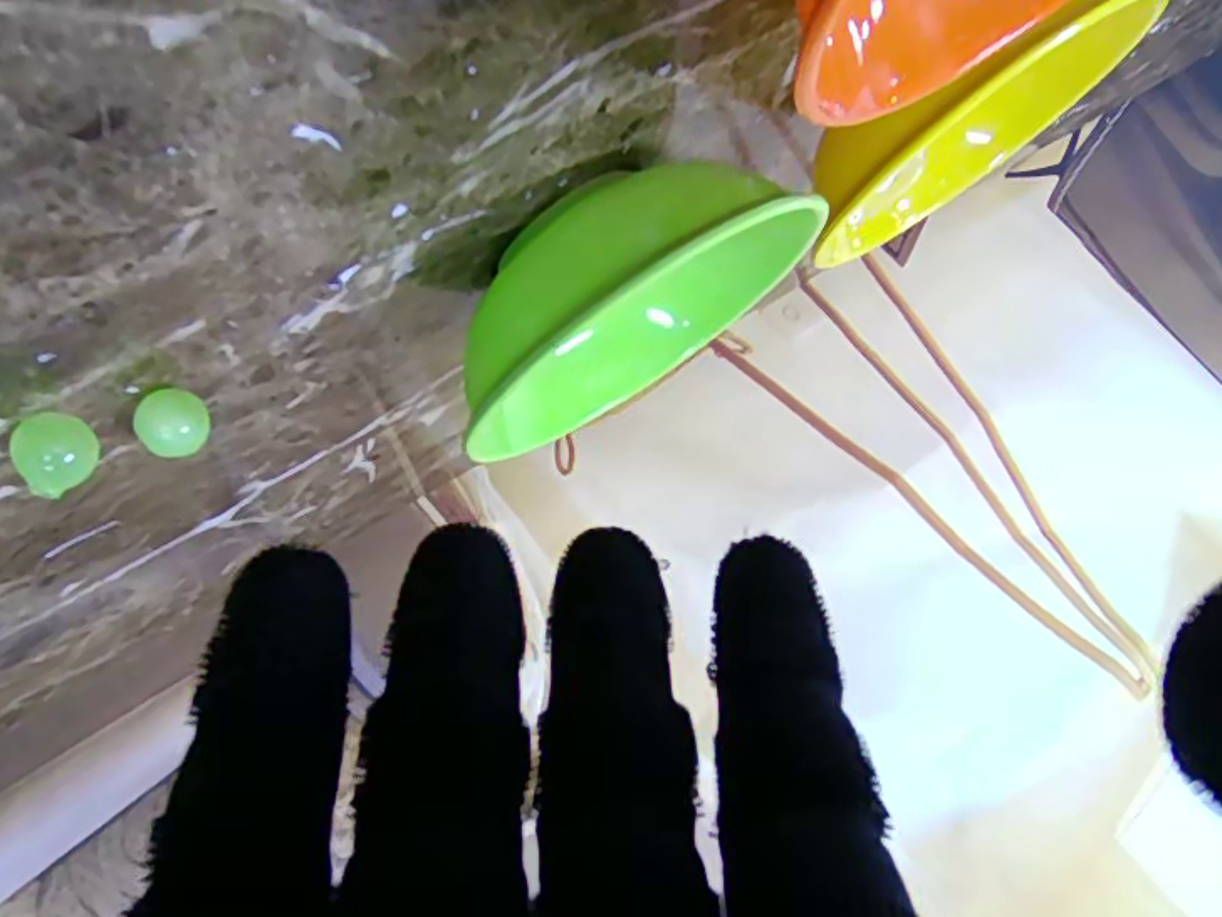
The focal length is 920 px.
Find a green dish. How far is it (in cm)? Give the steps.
Pixel: (663, 246)
Edges: (469, 397), (759, 177)
Size in pixels = sqrt((759 - 469)^2 + (397 - 177)^2) = 364 px
True size: about 11.1 cm
Distance = focal length * true size / size in pixels = 920 * 11.1 / 364 = 28.1 cm
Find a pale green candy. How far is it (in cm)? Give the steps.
Pixel: (51, 439)
Edges: (20, 473), (89, 426)
Size in pixels = sqrt((89 - 20)^2 + (473 - 426)^2) = 83 px
True size: about 2.0 cm
Distance = focal length * true size / size in pixels = 920 * 2.0 / 83 = 22.2 cm
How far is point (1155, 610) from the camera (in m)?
0.804
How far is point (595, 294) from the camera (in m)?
0.260
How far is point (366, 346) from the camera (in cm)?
31.6
